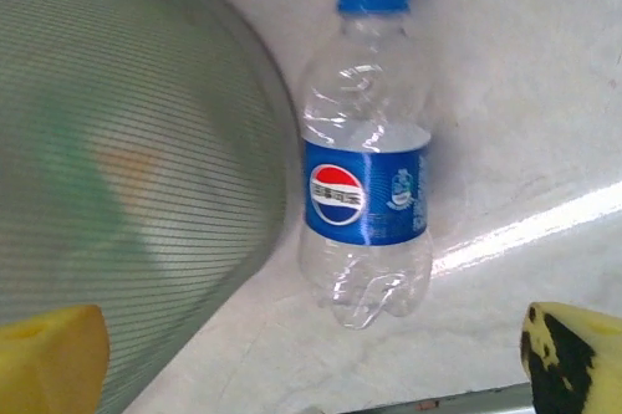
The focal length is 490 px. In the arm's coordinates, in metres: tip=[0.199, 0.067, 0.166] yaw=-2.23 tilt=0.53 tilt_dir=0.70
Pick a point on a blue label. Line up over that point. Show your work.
Blue label: at (367, 182)
Going straight down, the gripper lands at: (484, 117)
Offset right in the image ≈ -0.034 m
Offset up in the image ≈ -0.018 m
Image right, in the arm's axes = (cos(yaw), sin(yaw)) = (cos(-2.23), sin(-2.23)) = (-0.612, -0.790)
Image up, in the arm's axes = (-sin(yaw), cos(yaw)) = (0.790, -0.612)
Move = offset right × image right + offset up × image up = -0.034 × (-0.612, -0.790) + (-0.018) × (0.790, -0.612) = (0.007, 0.038) m
Goal = tip + move = (0.199, 0.067) + (0.007, 0.038) = (0.206, 0.105) m
Length of the move = √(0.007² + 0.038²) = 0.039 m
Already lined up (within 0.02 m)? 0.039 ≥ 0.02, so no
